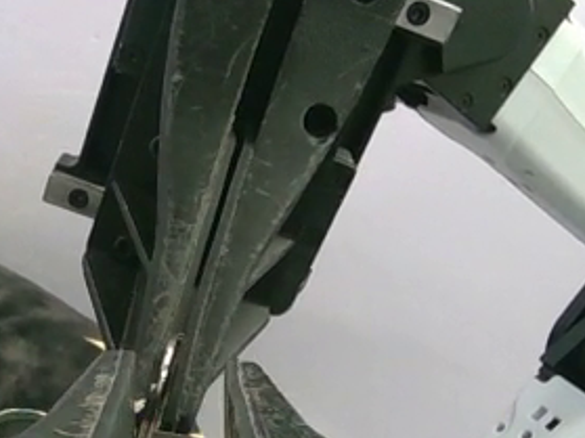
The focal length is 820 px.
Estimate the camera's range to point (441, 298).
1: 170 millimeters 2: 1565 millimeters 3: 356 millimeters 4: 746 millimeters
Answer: 4
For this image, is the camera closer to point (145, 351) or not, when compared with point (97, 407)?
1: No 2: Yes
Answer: 1
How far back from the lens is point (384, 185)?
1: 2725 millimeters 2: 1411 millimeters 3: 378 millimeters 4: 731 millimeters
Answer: 4
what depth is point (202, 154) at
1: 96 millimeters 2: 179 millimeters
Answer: 2
